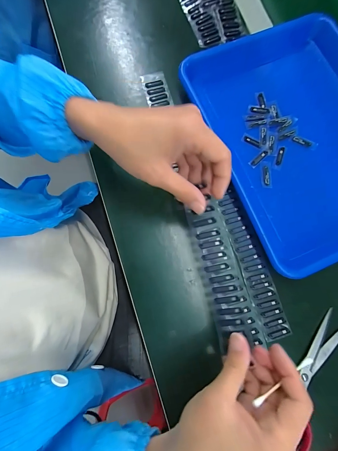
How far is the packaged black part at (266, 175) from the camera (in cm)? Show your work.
Edges: (265, 164), (266, 187)
Actual size ≈ 3.2 cm
Apparent size = √((266 − 265)² + (187 − 164)²) = 23 px
Focal length ≈ 220 px
Distance from the camera = focal length × actual size / apparent size = 220 × 3.2 / 23 = 30.6 cm
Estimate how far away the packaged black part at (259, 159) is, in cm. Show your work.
Edges: (251, 166), (267, 150)
Actual size ≈ 3.1 cm
Apparent size = √((267 − 251)² + (166 − 150)²) = 23 px
Distance from the camera = focal length × actual size / apparent size = 220 × 3.1 / 23 = 29.7 cm
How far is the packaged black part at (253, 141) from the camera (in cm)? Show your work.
Edges: (243, 137), (261, 146)
Actual size ≈ 2.8 cm
Apparent size = √((261 − 243)² + (146 − 137)²) = 20 px
Distance from the camera = focal length × actual size / apparent size = 220 × 2.8 / 20 = 30.8 cm
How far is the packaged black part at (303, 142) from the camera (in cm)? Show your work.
Edges: (292, 137), (312, 146)
Actual size ≈ 3.1 cm
Apparent size = √((312 − 292)² + (146 − 137)²) = 22 px
Distance from the camera = focal length × actual size / apparent size = 220 × 3.1 / 22 = 31.0 cm
